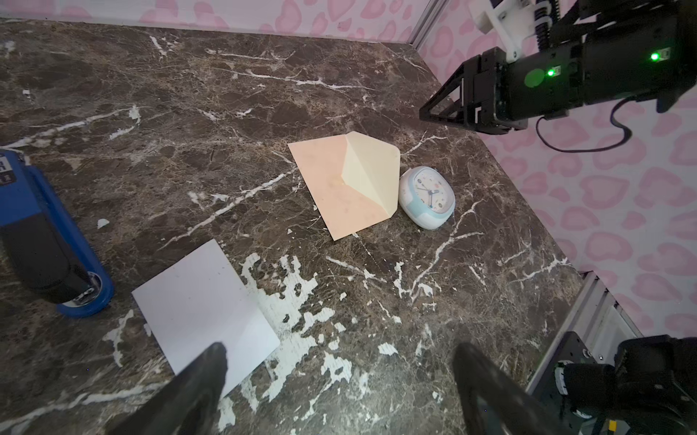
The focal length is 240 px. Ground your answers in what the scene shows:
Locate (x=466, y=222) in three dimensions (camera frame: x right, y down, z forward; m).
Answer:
(0.242, 0.010, 0.463)

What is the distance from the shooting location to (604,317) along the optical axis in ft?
1.66

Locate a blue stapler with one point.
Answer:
(40,245)

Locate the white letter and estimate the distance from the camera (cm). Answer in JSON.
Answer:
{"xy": [204, 298], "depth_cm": 24.1}

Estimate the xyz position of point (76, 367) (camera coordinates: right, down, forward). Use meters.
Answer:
(-0.216, 0.116, 0.199)

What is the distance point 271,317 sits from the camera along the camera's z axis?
0.27 m

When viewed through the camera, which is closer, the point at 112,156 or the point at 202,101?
the point at 112,156

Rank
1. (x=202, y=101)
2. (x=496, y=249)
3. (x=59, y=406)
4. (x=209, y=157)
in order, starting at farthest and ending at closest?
(x=496, y=249) → (x=202, y=101) → (x=209, y=157) → (x=59, y=406)

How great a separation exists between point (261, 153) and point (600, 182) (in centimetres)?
69.0

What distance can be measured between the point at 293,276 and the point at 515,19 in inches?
13.75

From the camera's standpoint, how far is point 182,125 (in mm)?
325

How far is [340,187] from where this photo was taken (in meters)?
0.38

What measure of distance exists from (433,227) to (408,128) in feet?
0.74

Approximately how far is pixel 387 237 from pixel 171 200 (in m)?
0.29

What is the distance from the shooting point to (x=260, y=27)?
0.48 meters

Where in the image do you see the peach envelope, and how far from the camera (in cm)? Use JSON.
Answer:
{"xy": [336, 189], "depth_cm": 37.6}

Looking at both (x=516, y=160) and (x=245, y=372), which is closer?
(x=245, y=372)

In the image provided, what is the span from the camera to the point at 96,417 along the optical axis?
0.632ft

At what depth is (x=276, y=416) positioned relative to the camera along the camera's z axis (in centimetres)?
23.6

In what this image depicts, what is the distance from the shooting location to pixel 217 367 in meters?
0.09
